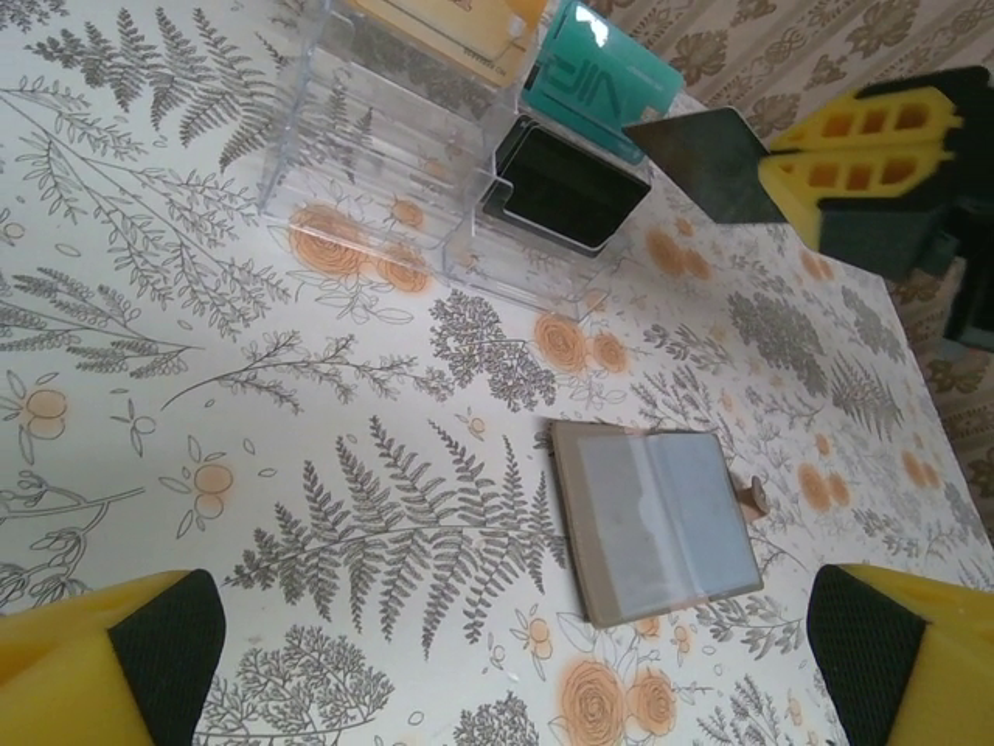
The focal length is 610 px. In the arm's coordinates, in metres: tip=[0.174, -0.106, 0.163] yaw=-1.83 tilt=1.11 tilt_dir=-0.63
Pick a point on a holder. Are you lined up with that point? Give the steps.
Holder: pixel (653, 521)
Spot straight below the gripper: (241, 666)
Gap right in the picture ≈ 0.193 m
Gap up in the picture ≈ 0.078 m
Picture right, in the arm's axes = (cos(yaw), sin(yaw)) = (cos(-1.83), sin(-1.83)) = (-0.256, -0.967)
Picture up, in the arm's axes = (-sin(yaw), cos(yaw)) = (0.967, -0.256)
Move = gap right × picture right + gap up × picture up = 0.193 × (-0.256, -0.967) + 0.078 × (0.967, -0.256) = (0.026, -0.207) m
Goal = tip + move = (0.174, -0.106) + (0.026, -0.207) = (0.200, -0.313) m
Distance to move = √(0.026² + (-0.207)²) = 0.209 m
Lined up (within 0.02 m)? 0.209 ≥ 0.02, so no
